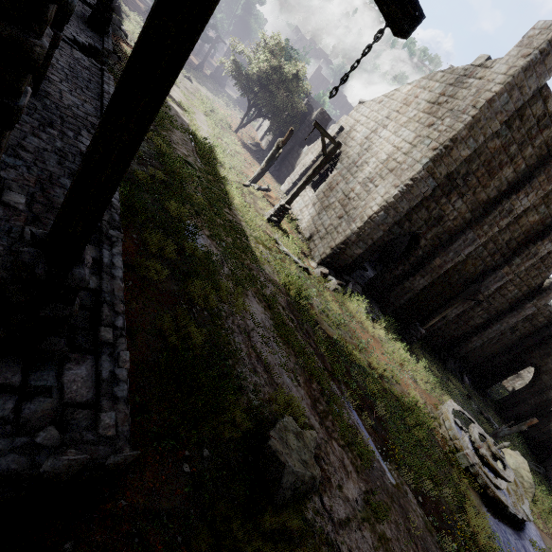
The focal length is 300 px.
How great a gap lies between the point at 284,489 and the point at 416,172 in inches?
498

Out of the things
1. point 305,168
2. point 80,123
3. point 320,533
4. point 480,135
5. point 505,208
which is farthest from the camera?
point 305,168

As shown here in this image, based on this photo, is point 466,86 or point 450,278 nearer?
point 466,86

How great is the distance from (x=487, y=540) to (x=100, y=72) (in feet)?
60.3

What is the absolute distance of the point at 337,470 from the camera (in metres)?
6.02

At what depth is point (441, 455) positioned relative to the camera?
9274mm

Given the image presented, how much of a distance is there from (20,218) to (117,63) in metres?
17.5

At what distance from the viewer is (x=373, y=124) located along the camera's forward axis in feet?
58.6

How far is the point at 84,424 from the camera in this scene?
3183mm

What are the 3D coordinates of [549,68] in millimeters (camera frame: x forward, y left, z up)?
(11001, -10037, 7572)

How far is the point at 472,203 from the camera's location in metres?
14.6

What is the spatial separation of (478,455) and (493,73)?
1453 centimetres

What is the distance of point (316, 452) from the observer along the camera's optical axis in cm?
599

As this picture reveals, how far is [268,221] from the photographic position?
48.8 feet

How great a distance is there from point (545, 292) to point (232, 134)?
2566 centimetres

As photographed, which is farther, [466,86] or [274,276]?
[466,86]

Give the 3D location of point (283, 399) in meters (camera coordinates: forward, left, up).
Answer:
(6.17, -0.17, -2.55)

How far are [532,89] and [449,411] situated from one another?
12.7 m

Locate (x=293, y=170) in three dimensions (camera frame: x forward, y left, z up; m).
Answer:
(24.02, -1.40, 8.19)

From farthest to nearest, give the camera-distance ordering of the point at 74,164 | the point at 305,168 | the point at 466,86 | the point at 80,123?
1. the point at 305,168
2. the point at 466,86
3. the point at 80,123
4. the point at 74,164

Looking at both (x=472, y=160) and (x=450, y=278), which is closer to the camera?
(x=472, y=160)

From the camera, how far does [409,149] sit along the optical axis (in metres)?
14.3

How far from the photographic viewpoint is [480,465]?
10294mm
